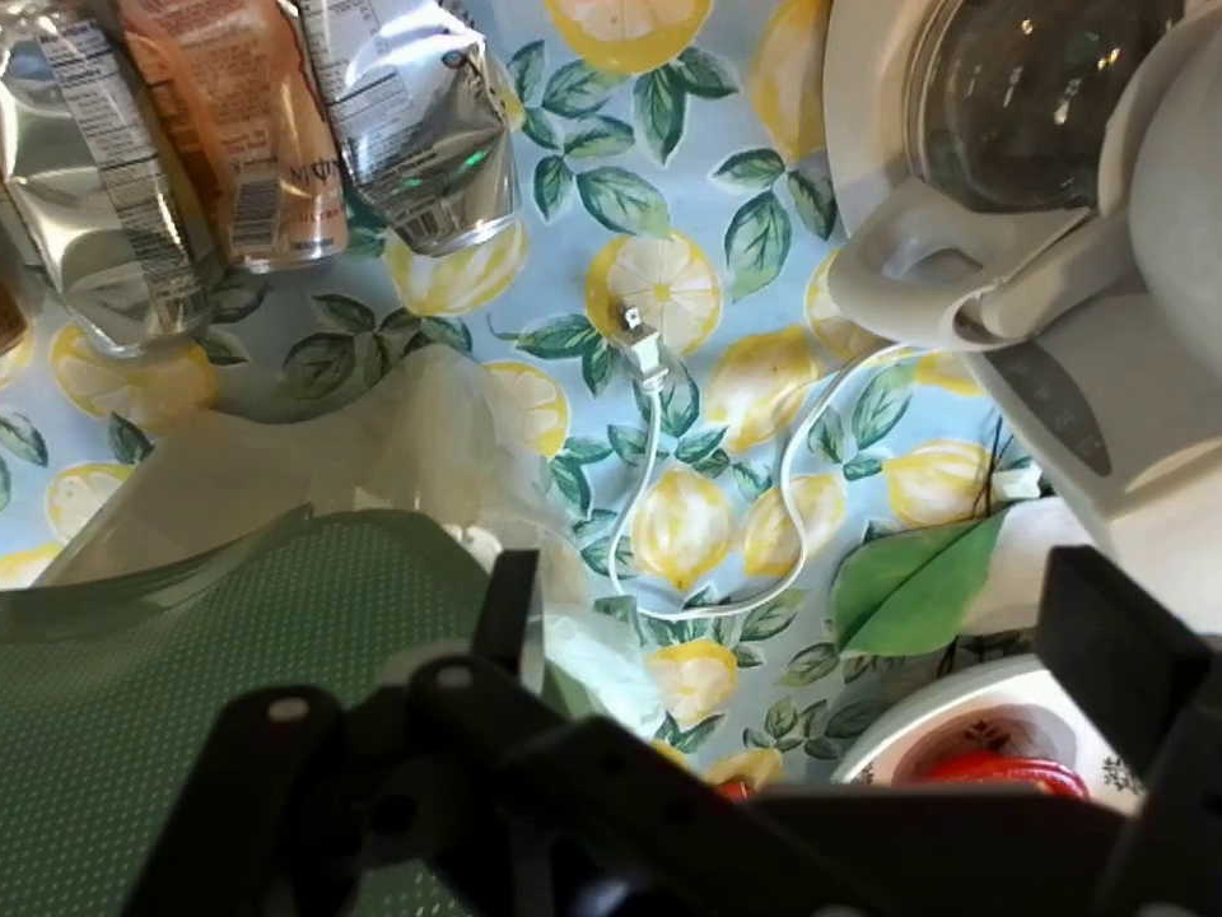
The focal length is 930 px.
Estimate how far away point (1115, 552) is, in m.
0.262
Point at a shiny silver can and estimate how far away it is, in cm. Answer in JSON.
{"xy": [52, 91], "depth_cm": 39.5}
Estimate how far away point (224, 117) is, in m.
0.433
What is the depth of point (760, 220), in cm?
51.0
